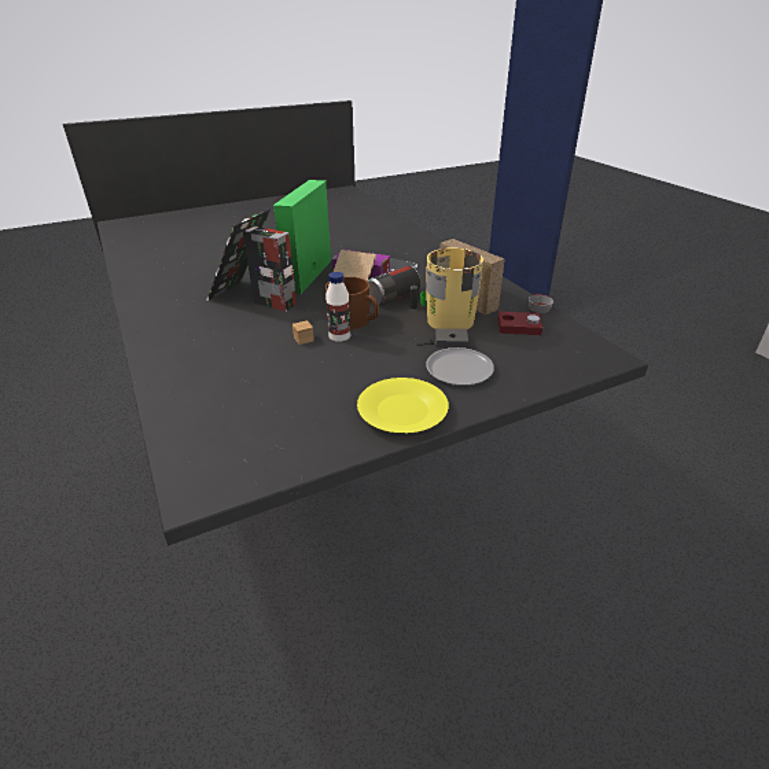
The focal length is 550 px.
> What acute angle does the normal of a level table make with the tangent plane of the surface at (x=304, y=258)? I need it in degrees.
2
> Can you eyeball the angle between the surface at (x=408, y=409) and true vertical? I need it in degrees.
90
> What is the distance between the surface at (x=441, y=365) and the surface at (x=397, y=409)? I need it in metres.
0.167
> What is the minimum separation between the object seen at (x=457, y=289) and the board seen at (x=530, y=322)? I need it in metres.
0.053
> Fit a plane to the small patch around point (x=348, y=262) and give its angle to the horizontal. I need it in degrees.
36
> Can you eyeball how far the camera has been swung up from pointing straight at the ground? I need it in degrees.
55
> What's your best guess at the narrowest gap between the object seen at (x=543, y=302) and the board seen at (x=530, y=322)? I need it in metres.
0.033
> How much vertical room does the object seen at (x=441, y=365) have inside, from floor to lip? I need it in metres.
0.008
